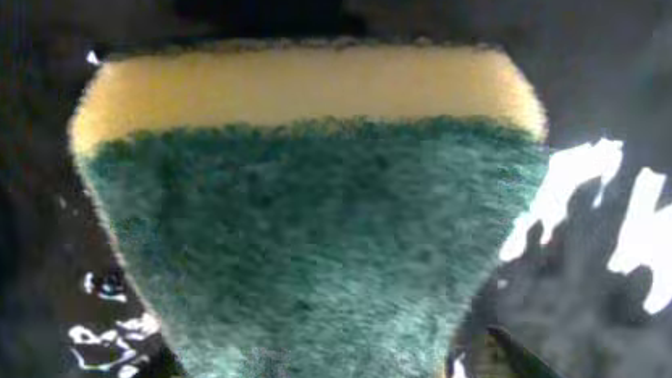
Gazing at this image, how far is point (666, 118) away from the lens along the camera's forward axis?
0.090 m

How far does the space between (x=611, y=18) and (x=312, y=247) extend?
6.0 centimetres

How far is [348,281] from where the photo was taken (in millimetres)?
63

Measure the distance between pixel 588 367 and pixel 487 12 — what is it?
0.307 feet

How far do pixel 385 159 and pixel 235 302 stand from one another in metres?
0.026

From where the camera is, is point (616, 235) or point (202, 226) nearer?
point (202, 226)

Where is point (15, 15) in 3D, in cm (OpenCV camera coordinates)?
(-4.5, -2.4, 7.3)

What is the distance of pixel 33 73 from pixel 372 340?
0.062 meters

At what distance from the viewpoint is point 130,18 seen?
2.90 inches

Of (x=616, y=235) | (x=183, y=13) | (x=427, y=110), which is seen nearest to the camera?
(x=427, y=110)

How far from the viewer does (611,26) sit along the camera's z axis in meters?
0.080

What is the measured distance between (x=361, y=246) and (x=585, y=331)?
84 mm

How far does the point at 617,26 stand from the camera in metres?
0.081

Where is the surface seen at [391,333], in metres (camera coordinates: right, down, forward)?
(0.007, 0.019, 0.070)

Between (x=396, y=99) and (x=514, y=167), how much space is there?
0.014 meters

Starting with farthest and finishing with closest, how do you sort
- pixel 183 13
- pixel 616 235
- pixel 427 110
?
pixel 616 235 → pixel 183 13 → pixel 427 110

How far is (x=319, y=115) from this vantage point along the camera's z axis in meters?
0.052

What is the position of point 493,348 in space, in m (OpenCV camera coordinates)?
(0.027, 0.027, 0.091)

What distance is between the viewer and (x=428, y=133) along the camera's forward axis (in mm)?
52

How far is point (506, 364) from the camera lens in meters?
0.084

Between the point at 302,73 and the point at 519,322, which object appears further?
the point at 519,322

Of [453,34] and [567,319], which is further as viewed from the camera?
[567,319]

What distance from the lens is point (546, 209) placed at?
0.327ft
